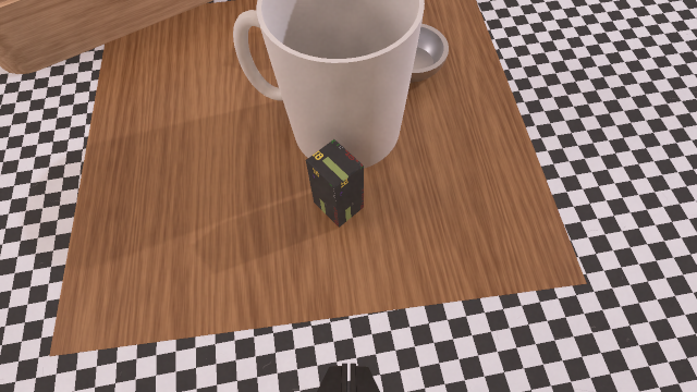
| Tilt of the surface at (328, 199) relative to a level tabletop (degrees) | 90 |
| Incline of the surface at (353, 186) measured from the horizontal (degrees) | 90 |
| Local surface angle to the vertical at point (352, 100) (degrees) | 3 |
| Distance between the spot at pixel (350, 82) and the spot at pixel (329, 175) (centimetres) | 5.9 |
